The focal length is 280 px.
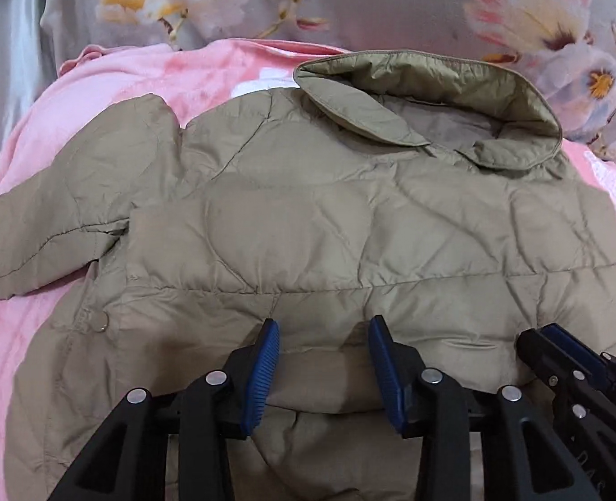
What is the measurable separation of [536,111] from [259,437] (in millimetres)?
320

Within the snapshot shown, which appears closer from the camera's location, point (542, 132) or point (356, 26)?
point (542, 132)

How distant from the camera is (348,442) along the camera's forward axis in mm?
89

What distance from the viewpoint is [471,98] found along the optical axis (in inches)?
8.33

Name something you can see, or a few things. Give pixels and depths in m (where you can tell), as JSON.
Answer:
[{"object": "metal snap button", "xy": [98, 322], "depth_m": 0.114}, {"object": "sleeve", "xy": [52, 231]}, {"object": "pink blanket", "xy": [20, 343]}]

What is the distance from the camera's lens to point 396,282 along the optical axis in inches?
5.12

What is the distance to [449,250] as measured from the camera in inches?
5.41

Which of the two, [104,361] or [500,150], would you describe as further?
[500,150]

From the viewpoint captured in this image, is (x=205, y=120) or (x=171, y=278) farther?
(x=205, y=120)

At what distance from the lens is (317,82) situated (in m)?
0.220

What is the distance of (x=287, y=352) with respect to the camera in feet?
0.373

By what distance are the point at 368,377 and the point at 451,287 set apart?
64 millimetres

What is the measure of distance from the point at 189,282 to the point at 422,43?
38.4cm

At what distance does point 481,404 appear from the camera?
6.1cm

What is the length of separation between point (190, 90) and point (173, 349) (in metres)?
0.306

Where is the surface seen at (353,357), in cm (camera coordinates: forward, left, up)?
(11.0, -1.9, -4.5)

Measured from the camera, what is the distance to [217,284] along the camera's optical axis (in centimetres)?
13.0

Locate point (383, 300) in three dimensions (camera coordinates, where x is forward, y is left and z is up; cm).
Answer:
(12.5, -3.5, -2.3)
